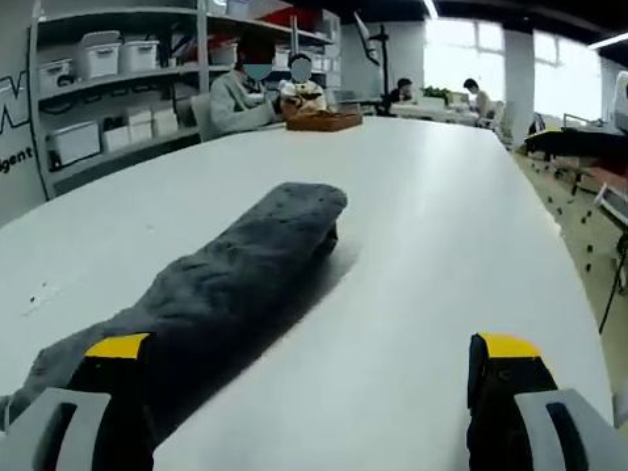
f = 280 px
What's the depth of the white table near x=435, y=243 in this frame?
32.4 cm
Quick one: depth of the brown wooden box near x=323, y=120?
111.0 cm
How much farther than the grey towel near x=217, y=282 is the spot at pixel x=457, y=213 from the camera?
20.2 cm
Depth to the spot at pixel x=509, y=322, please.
19.8 cm
